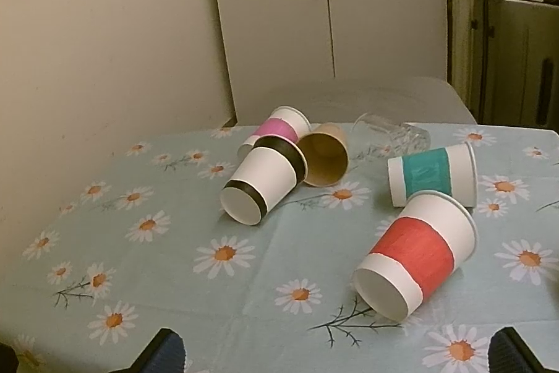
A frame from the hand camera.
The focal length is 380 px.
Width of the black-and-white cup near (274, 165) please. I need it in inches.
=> 2.4 in
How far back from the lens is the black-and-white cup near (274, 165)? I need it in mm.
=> 411 mm
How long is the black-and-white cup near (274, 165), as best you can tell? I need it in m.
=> 0.109 m
